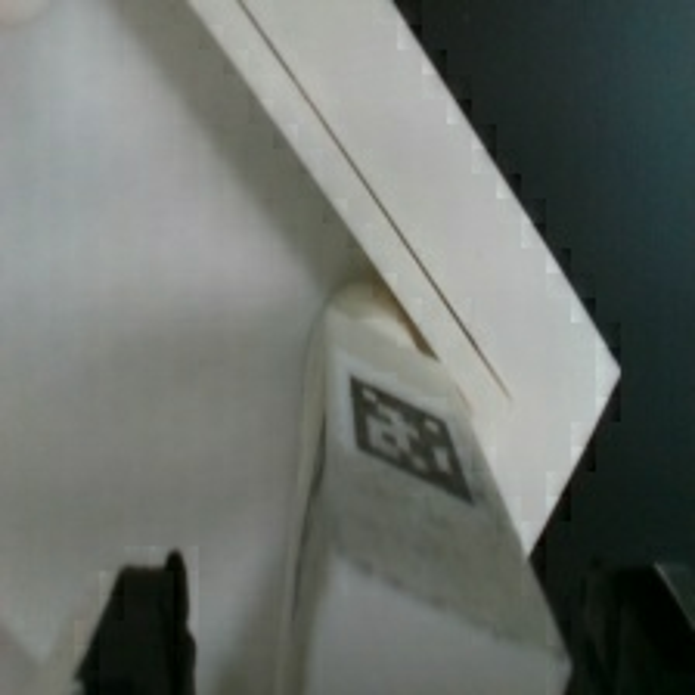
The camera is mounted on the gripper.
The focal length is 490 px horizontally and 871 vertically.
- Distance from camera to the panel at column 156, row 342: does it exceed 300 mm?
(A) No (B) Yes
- (A) No
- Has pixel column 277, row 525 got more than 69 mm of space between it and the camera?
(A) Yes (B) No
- (A) Yes
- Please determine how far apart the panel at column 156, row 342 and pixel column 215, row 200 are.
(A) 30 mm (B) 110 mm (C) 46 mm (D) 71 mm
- (A) 30 mm
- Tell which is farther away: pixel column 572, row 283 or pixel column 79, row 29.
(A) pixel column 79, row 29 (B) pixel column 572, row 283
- (B) pixel column 572, row 283
